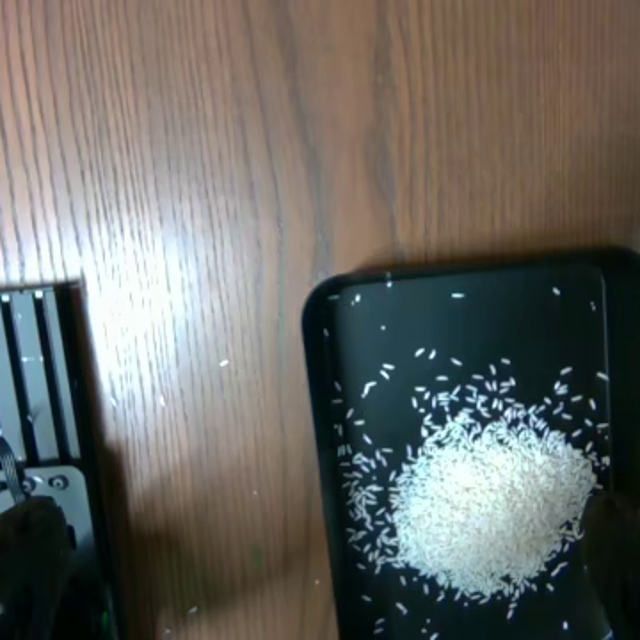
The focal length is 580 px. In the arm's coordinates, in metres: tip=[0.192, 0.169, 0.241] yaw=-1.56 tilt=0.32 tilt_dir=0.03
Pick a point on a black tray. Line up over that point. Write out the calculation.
Black tray: pixel (584, 328)
Spot straight below the gripper: (321, 319)
Gap right in the image ≈ 0.156 m
Gap up in the image ≈ -0.004 m
Image right, in the arm's axes = (cos(yaw), sin(yaw)) = (cos(-1.56), sin(-1.56)) = (0.011, -1.000)
Image up, in the arm's axes = (-sin(yaw), cos(yaw)) = (1.000, 0.011)
Move = gap right × image right + gap up × image up = 0.156 × (0.011, -1.000) + (-0.004) × (1.000, 0.011) = (-0.002, -0.156) m
Target = tip + move = (0.192, 0.169) + (-0.002, -0.156) = (0.190, 0.013) m
Length of the move = √((-0.002)² + (-0.156)²) = 0.156 m
Already lined up (within 0.02 m)? 0.156 ≥ 0.02, so no
